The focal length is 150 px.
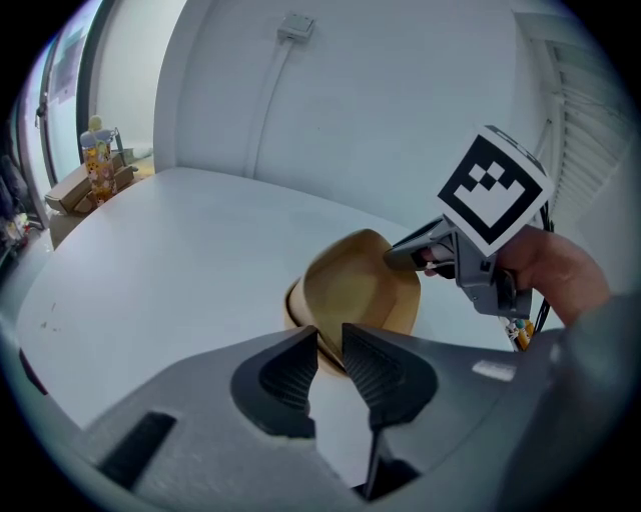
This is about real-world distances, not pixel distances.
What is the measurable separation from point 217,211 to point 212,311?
0.694 feet

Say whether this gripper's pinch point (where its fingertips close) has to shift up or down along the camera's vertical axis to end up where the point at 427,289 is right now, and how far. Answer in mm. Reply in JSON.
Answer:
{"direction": "down", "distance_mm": 39}

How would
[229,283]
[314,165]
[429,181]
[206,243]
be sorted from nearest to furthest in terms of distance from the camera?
1. [229,283]
2. [206,243]
3. [314,165]
4. [429,181]

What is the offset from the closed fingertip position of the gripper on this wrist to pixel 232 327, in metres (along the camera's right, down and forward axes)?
(-0.115, 0.035, 0.045)

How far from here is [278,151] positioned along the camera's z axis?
0.416 m

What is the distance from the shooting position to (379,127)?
39.5cm

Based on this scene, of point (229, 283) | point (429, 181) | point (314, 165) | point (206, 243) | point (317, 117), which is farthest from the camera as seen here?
point (429, 181)

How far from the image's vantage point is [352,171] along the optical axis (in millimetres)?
486

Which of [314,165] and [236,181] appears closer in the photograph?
[236,181]

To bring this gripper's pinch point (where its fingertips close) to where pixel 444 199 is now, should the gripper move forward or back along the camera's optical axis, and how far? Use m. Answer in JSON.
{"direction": "back", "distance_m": 0.025}

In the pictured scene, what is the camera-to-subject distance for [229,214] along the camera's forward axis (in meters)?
0.277

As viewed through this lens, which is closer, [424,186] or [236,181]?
[236,181]

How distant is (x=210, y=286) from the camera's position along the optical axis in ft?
0.567

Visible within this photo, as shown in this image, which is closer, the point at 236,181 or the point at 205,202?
the point at 205,202

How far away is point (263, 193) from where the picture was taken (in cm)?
38.5

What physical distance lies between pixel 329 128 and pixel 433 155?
0.430 m

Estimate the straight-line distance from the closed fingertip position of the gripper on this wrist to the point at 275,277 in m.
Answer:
0.140

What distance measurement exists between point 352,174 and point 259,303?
49.7 cm

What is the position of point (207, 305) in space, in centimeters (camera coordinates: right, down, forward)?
(-14.3, 6.5, 15.7)

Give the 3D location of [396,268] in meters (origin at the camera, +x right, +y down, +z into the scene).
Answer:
(0.095, 0.019, 0.184)

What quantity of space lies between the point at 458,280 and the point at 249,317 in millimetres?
225

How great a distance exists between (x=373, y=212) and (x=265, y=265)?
0.517 metres

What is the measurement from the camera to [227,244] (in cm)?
22.7

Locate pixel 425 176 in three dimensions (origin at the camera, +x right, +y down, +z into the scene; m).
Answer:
(0.419, -0.319, 0.511)

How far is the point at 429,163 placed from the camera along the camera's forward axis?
48.0 cm

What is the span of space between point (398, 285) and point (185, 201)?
43.4cm

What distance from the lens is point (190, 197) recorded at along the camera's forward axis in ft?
0.877
